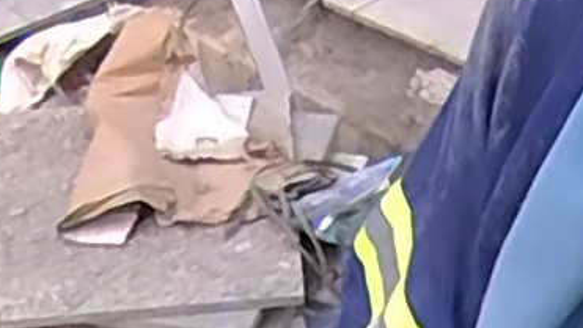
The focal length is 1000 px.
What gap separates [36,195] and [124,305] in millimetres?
310

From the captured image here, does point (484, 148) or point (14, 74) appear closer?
point (484, 148)

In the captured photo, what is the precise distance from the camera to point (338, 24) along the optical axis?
2.55 meters

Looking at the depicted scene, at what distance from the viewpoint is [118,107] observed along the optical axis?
167.2 centimetres

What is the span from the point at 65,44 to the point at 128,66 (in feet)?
0.52

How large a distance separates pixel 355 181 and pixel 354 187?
0.088 ft

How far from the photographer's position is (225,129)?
66.78 inches

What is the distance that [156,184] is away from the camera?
1.57 metres

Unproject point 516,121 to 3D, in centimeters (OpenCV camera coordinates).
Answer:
(6.5, -1.2, 29.1)

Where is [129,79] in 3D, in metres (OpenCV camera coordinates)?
(-0.277, -0.145, 1.719)

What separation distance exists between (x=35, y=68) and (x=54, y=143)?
0.20 meters

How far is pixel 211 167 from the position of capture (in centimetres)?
161.0

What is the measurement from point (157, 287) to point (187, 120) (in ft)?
1.11

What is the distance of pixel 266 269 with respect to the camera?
4.736 ft

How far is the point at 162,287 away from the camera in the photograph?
1.45 meters

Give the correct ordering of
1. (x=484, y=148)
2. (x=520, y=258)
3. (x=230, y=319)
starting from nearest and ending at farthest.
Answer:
(x=520, y=258)
(x=484, y=148)
(x=230, y=319)

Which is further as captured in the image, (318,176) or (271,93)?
(271,93)

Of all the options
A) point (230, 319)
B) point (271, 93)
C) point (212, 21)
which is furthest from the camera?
point (212, 21)

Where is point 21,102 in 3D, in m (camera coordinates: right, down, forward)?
(-0.518, -0.117, 1.925)

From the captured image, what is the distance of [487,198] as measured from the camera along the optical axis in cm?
30.8

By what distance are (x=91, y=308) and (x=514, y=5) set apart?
3.992ft

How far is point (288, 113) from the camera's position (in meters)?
1.83
